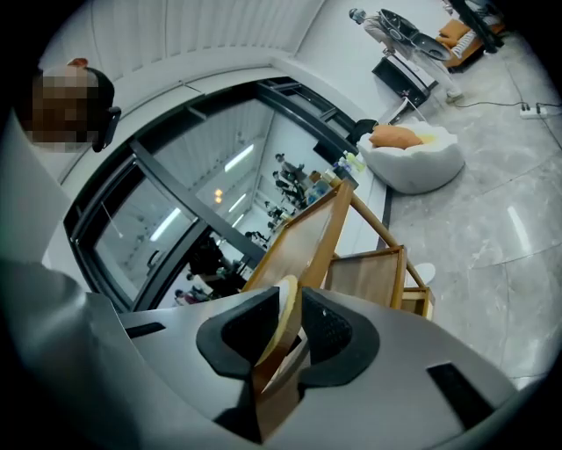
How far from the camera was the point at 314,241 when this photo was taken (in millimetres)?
216

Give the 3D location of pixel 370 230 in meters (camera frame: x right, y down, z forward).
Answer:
(0.554, 0.045, 0.795)

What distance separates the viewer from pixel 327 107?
1.810m

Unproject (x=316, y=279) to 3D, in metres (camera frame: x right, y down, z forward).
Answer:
(0.034, 0.064, 0.142)

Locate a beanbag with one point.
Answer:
(413,154)

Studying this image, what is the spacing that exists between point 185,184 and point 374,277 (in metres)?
3.670

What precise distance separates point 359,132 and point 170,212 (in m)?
3.885

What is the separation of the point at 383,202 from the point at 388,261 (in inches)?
34.78

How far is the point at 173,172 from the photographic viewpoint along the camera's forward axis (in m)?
2.094

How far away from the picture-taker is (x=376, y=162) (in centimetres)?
82.8

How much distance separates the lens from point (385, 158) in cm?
71.9

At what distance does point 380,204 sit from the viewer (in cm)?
91.9

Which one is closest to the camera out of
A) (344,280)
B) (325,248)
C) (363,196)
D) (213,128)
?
(325,248)

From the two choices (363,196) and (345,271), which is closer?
(345,271)

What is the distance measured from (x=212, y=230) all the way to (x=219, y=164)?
11.177ft

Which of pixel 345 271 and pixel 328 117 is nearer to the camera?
pixel 345 271

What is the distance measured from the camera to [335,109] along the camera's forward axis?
5.865ft

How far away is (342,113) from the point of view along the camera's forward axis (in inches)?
71.69
